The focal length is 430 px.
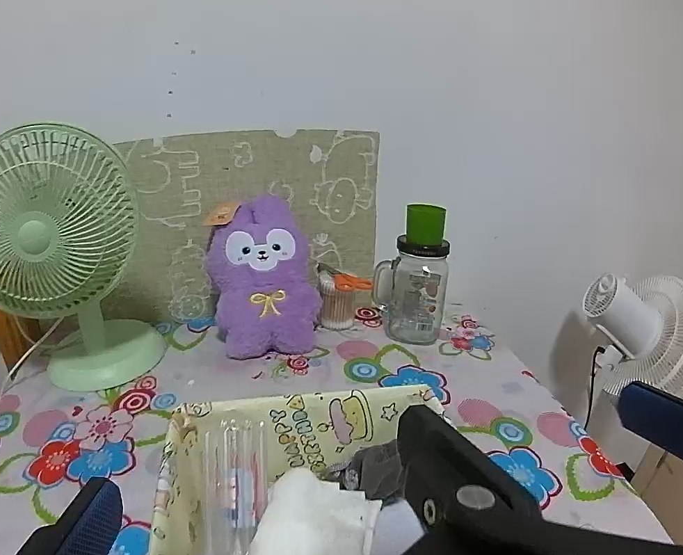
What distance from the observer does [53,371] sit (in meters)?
0.456

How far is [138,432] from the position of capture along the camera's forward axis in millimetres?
381

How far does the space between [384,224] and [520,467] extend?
42.0cm

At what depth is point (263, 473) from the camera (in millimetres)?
262

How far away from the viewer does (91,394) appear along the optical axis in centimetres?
43.7

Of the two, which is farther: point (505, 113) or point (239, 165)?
point (505, 113)

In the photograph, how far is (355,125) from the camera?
0.614 m

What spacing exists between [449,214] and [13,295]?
63.2cm

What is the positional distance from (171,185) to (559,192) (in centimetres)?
67.4

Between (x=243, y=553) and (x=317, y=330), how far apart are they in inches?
15.73

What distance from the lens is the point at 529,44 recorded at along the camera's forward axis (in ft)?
2.067

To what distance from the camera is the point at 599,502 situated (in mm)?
313

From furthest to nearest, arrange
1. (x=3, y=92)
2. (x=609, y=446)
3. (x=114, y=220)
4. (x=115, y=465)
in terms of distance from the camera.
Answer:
1. (x=609, y=446)
2. (x=3, y=92)
3. (x=114, y=220)
4. (x=115, y=465)

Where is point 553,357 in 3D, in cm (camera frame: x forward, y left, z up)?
(86.3, -47.7, -15.4)

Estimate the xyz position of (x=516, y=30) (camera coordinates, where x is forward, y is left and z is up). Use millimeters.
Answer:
(617, -314, 446)

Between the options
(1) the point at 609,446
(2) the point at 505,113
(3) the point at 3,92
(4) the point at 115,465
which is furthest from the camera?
(1) the point at 609,446

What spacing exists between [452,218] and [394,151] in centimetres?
15.0

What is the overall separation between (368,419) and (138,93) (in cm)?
52.1

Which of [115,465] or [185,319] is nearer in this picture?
[115,465]

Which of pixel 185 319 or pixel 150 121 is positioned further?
pixel 185 319

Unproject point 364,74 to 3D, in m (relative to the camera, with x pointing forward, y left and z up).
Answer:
(0.592, -0.043, 0.306)

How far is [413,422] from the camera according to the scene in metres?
0.101

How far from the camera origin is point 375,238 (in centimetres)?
67.8
